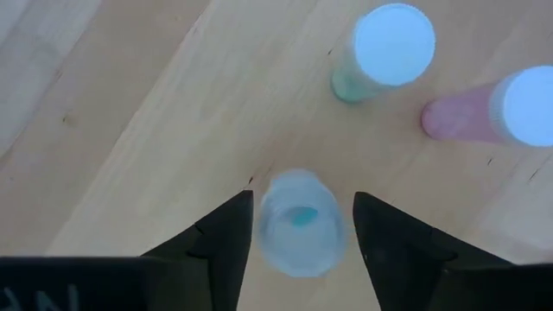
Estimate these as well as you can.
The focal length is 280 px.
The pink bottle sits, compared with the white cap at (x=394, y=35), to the right in the photo.
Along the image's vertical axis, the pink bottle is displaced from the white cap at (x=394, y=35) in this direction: down.
